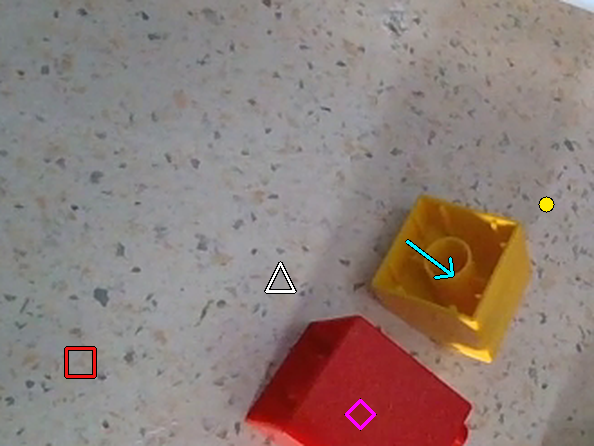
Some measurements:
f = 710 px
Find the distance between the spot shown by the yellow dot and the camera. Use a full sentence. Relative to the camera, the spot shown by the yellow dot sits at a depth of 224 millimeters.
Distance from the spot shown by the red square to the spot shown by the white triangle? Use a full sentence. The distance of the spot shown by the white triangle from the spot shown by the red square is about 53 millimeters.
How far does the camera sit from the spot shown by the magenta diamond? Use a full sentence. Measured from the camera, the spot shown by the magenta diamond is 157 millimeters away.
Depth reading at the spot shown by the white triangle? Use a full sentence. The camera sees the spot shown by the white triangle at a depth of 190 millimeters.
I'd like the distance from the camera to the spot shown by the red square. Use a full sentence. The spot shown by the red square lies at roughly 171 millimeters from the camera.
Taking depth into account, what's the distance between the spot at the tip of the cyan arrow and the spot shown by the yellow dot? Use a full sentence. As the crow flies, the spot at the tip of the cyan arrow to the spot shown by the yellow dot is 55 millimeters.
